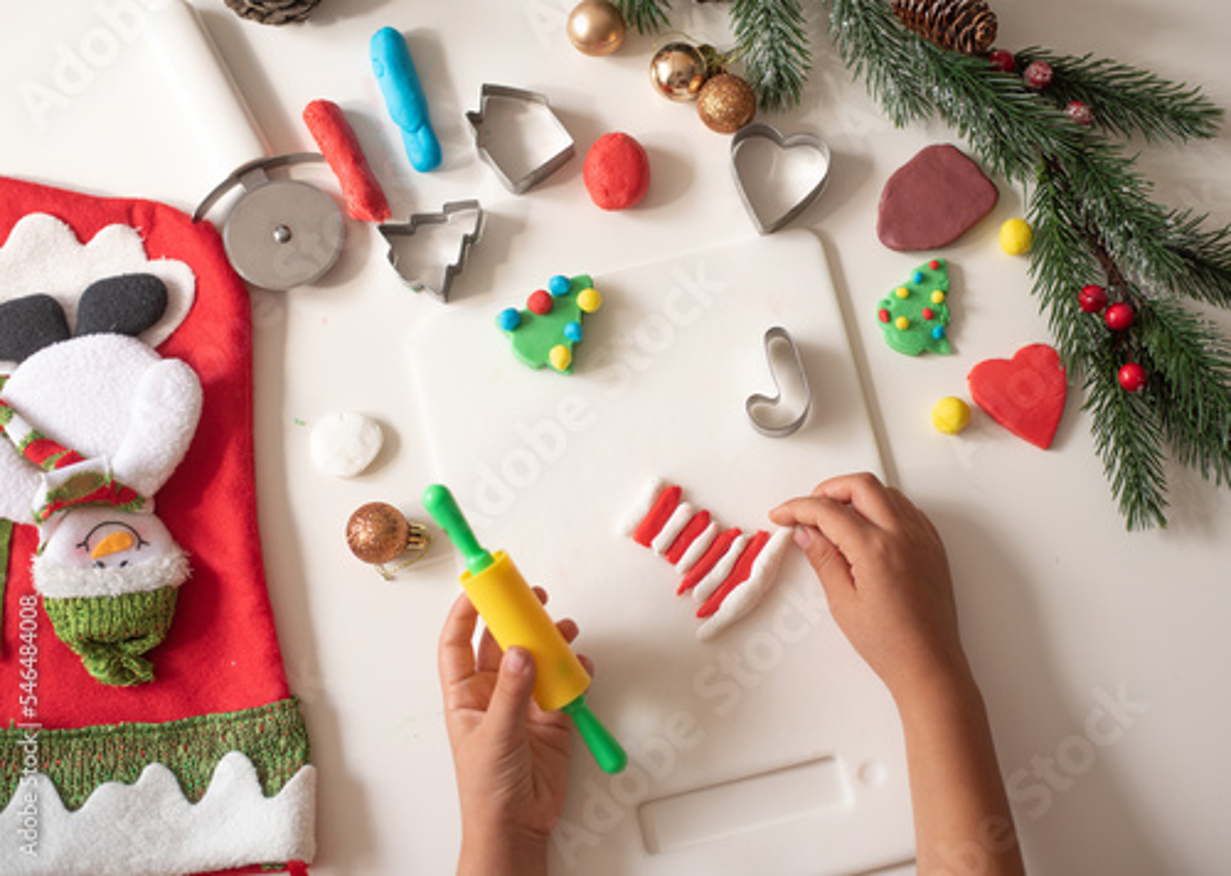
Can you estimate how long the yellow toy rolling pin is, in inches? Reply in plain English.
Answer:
Around 5.8 inches long.
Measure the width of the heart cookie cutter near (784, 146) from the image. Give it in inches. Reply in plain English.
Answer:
It measures about 1.9 inches.
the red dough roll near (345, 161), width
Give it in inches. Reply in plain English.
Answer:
0.7 inches or so.
